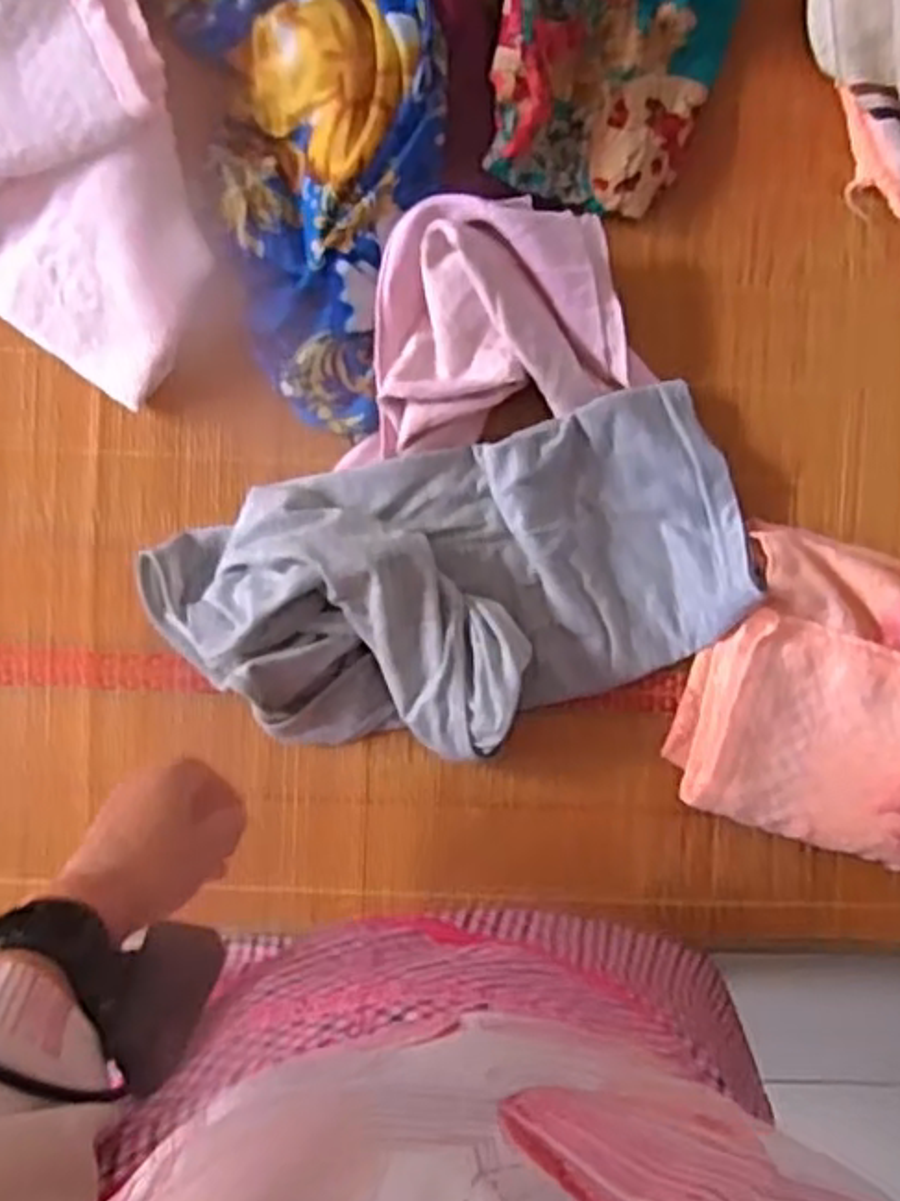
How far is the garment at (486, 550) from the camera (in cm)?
66.8
